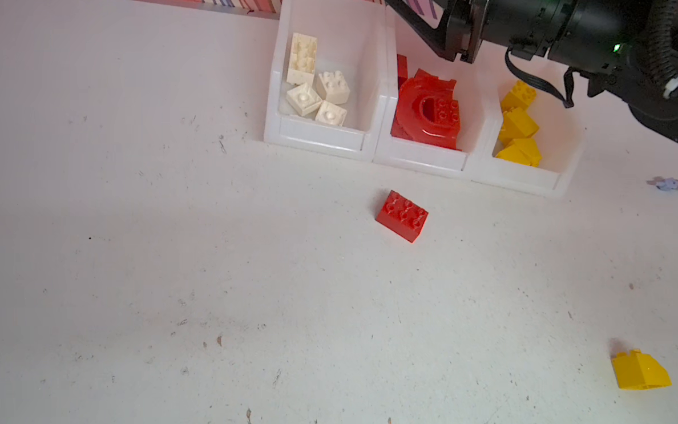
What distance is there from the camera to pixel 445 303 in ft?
1.299

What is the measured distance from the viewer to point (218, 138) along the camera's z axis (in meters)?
0.425

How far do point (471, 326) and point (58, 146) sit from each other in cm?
44.4

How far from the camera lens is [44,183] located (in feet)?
1.150

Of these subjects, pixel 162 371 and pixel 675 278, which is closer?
pixel 162 371

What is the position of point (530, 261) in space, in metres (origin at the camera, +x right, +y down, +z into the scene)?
(0.222, 0.055, 0.451)

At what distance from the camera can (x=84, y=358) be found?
0.953 feet

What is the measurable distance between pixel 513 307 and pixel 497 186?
0.135 m

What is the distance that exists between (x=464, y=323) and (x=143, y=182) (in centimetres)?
34.9

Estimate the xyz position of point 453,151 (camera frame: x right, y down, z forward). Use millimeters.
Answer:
(127, -61, 439)

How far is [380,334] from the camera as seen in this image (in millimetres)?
362

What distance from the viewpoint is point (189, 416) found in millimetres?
289

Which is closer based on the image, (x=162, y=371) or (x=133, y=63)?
(x=162, y=371)

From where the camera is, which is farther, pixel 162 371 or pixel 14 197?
pixel 14 197

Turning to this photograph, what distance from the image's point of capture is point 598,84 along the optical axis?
299mm

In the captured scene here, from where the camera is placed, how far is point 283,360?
328 millimetres

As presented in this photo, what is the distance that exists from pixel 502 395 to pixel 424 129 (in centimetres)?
27.7

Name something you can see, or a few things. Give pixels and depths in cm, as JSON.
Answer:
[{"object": "large arch", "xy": [418, 113], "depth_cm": 45.9}]
